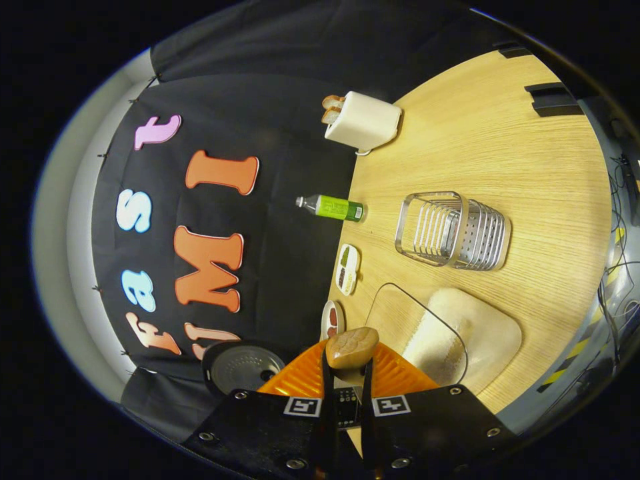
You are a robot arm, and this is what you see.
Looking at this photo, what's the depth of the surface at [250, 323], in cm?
It's about 86.6 centimeters away.
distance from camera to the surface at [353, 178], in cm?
The camera is 80.1 centimeters from the surface at [353, 178].
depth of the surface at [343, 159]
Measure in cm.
It's 81.2 centimeters away.
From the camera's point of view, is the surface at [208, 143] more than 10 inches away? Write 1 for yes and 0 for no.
1
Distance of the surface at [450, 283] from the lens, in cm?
I'd estimate 26.3 centimeters.
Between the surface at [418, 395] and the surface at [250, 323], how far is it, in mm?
I get 952 millimeters.
